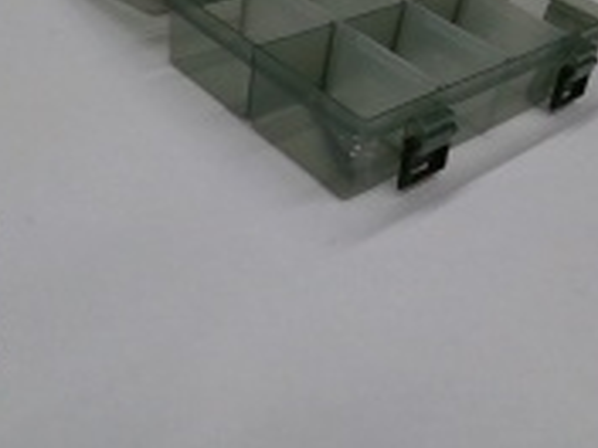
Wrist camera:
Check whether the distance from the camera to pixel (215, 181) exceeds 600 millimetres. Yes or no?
No
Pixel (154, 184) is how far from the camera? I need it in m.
Somewhere near 0.291 metres.
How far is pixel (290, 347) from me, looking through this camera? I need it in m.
Around 0.241 metres.
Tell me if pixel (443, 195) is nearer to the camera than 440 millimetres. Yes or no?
Yes
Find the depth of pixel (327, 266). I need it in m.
0.271 metres or so.
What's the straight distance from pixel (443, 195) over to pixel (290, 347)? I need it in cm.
Looks like 11.0 centimetres.
